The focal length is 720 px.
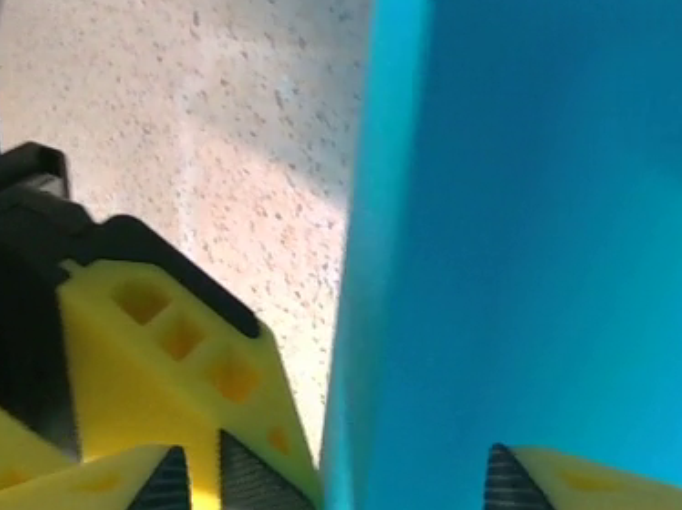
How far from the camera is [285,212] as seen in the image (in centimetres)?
23.4

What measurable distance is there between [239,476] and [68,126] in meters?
0.352

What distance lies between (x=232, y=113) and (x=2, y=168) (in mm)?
106

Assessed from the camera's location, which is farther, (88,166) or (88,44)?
(88,166)

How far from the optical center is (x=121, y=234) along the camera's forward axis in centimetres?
14.5

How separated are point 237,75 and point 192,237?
0.084 metres

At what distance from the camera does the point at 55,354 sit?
0.140 metres

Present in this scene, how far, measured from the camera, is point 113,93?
350 millimetres

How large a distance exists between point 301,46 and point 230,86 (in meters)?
0.048

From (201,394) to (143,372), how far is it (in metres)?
0.011

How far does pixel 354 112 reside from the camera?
0.638 feet

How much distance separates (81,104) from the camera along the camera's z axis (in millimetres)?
397

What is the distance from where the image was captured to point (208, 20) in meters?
0.254

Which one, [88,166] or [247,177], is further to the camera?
[88,166]

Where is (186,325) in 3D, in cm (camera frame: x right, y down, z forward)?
(-3.0, 1.3, 13.9)

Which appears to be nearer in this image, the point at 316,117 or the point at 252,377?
the point at 252,377

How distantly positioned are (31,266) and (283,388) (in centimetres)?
5.2

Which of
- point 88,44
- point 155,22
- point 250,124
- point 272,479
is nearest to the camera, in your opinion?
point 272,479

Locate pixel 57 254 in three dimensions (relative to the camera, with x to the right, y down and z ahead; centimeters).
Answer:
(-5.4, 0.0, 13.6)

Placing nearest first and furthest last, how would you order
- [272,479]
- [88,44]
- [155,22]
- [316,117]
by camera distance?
[272,479] → [316,117] → [155,22] → [88,44]

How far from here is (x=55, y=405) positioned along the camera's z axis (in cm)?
14.8

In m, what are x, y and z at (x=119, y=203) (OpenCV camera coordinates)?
(-0.117, -0.028, 0.373)

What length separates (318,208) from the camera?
0.717 ft
